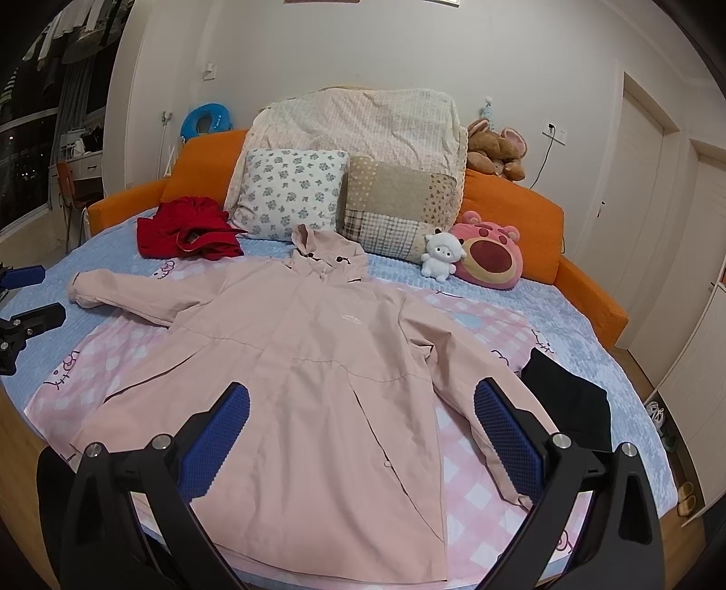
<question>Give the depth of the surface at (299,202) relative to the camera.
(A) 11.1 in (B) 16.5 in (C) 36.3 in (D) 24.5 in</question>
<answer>C</answer>
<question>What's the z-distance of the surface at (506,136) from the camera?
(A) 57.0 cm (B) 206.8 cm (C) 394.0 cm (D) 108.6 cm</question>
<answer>D</answer>
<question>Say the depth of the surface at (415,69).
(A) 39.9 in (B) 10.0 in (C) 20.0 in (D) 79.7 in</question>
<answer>A</answer>
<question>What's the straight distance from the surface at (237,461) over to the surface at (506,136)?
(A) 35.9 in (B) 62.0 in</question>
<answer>B</answer>
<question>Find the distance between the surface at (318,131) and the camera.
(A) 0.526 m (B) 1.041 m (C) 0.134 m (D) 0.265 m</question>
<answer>B</answer>
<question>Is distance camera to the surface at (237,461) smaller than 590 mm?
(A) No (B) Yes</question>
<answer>B</answer>
